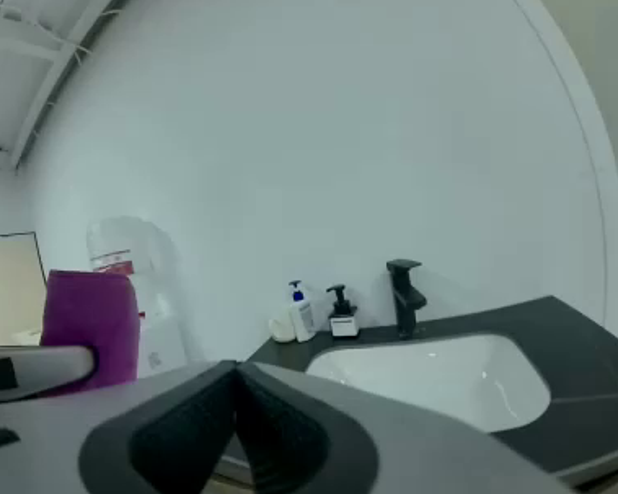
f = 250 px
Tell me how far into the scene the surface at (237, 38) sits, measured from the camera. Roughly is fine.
72 cm
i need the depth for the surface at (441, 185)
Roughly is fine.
64 cm
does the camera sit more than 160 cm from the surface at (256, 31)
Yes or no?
no
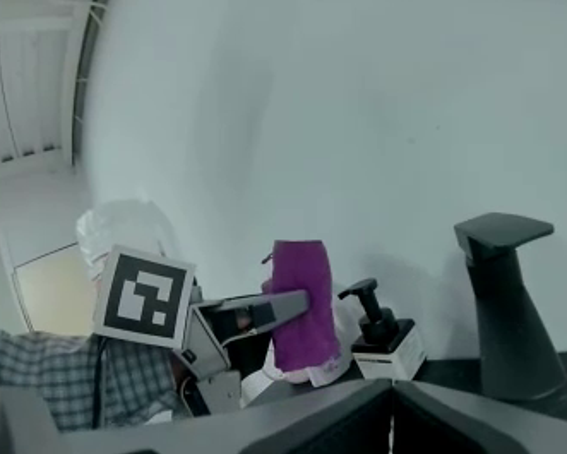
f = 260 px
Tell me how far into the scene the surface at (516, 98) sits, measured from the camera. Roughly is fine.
16 cm
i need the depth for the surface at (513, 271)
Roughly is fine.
14 cm
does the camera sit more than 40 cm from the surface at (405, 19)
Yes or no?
no
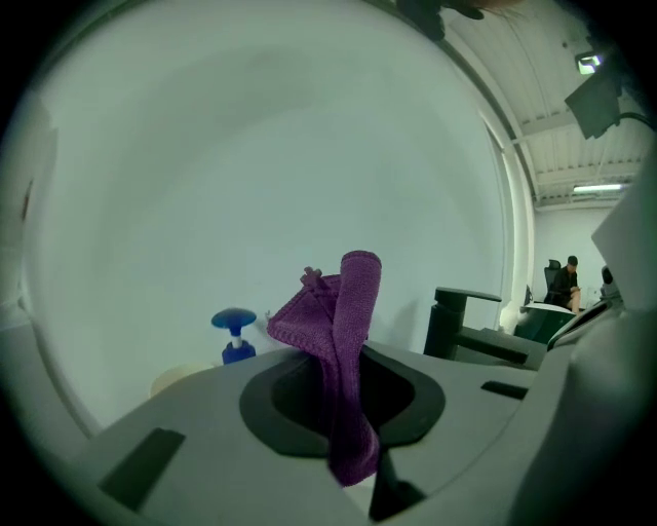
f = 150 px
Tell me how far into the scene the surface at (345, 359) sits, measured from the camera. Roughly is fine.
8 cm
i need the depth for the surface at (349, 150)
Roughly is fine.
19 cm
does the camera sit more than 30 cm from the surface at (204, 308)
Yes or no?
no
